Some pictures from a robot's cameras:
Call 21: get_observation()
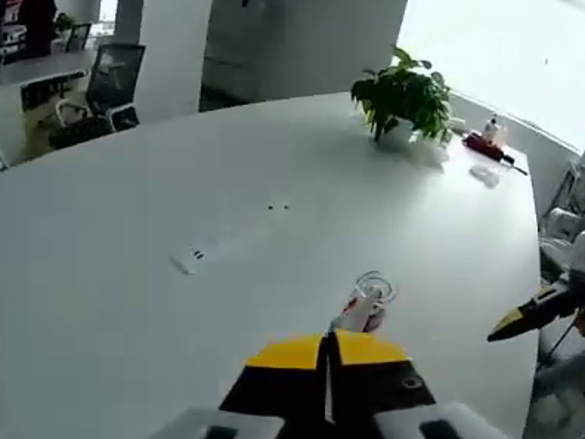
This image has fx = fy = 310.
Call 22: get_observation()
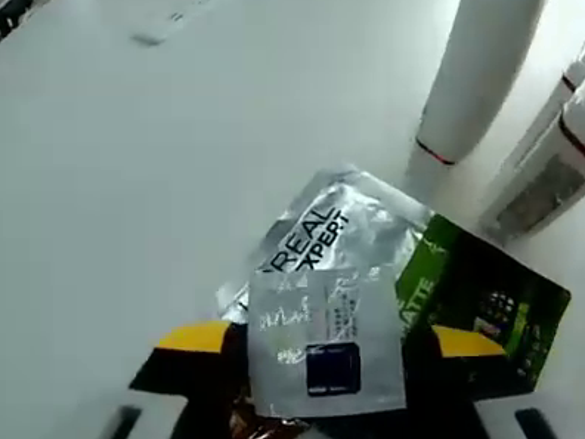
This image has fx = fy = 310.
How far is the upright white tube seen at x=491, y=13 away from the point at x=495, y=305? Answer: 123mm
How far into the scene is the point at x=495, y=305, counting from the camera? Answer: 121mm
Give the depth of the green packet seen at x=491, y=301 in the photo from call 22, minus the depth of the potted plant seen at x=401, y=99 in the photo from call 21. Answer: -825mm
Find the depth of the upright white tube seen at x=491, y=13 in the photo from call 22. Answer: 62mm
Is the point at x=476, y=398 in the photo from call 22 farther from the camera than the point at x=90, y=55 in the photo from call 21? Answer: no
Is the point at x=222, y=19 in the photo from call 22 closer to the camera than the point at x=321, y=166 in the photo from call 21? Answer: yes
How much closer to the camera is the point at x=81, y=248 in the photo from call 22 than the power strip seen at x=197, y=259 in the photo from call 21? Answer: 347mm
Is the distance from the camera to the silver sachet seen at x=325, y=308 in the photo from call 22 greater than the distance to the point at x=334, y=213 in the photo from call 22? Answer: no
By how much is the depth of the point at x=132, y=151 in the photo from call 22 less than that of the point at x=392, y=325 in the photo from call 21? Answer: 265mm
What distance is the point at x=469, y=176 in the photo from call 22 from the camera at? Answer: 157mm
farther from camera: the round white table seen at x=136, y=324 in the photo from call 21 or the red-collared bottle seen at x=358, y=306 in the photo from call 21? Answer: the round white table
